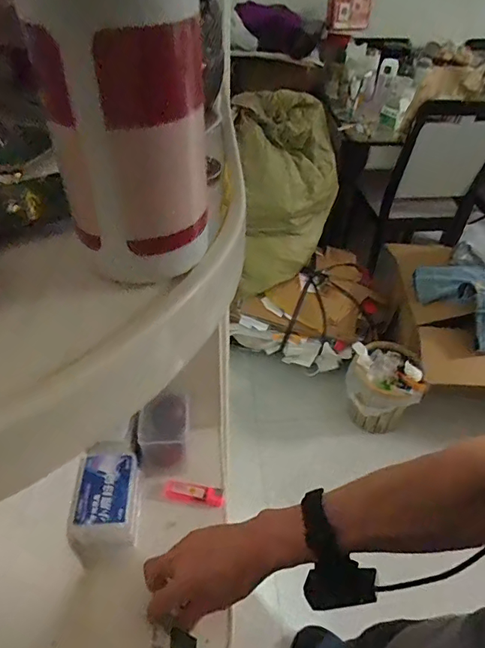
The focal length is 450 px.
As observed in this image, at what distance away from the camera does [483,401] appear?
163.0 centimetres

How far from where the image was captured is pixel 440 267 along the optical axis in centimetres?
173.8

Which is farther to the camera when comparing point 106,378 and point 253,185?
point 253,185

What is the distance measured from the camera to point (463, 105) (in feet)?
5.901

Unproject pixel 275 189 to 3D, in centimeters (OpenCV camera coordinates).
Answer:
(11.8, -47.4, 158.4)

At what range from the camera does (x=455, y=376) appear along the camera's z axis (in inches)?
61.55

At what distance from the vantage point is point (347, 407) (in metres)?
1.795

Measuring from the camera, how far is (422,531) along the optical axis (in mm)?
414

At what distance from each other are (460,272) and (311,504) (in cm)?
148.1

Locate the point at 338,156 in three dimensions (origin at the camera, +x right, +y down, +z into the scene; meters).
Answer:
(0.404, -0.705, 1.890)

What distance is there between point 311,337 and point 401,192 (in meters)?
0.858

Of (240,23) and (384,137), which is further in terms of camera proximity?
(240,23)

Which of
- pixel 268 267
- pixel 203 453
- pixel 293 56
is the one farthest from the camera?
pixel 293 56

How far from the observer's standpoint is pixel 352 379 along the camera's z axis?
1.571 metres

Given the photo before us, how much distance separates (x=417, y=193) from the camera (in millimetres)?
2113

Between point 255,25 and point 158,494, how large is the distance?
2.053 meters

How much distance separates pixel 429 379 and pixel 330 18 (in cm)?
179.1

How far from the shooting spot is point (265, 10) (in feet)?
5.992

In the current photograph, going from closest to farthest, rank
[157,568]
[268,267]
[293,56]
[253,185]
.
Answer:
[157,568] → [253,185] → [268,267] → [293,56]

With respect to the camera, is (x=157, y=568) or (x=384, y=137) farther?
(x=384, y=137)

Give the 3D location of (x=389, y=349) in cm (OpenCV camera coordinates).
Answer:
(55.8, 9.6, 170.1)

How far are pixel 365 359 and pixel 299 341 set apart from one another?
0.330m

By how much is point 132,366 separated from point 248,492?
158.4cm
